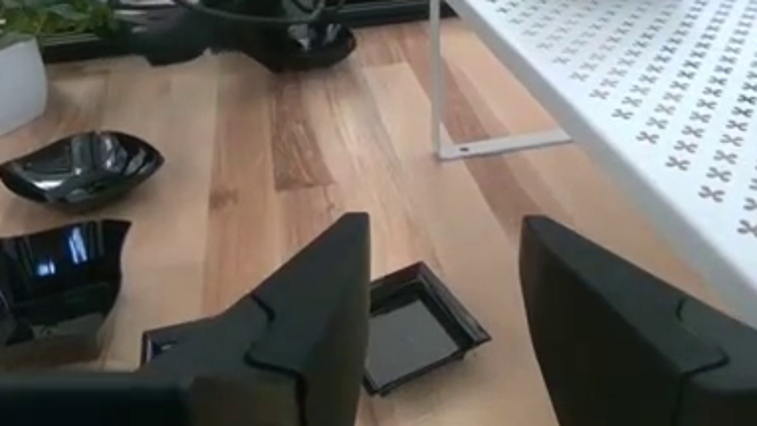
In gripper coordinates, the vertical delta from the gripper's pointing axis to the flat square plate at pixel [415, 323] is 14.5 centimetres down.
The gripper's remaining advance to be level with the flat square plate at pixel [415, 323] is 16.8 centimetres.
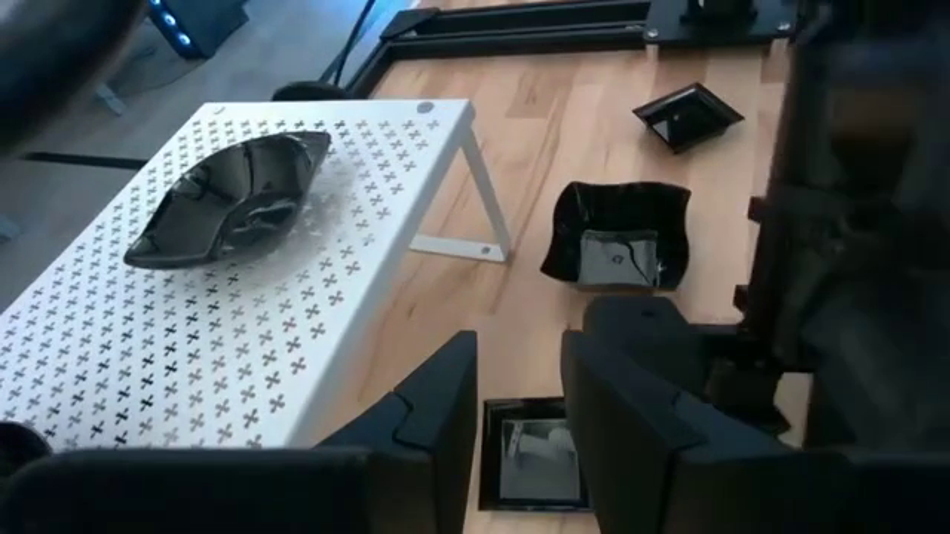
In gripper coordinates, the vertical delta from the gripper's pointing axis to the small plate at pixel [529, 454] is 13.9 centimetres down.
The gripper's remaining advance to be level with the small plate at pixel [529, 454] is 12.8 centimetres.
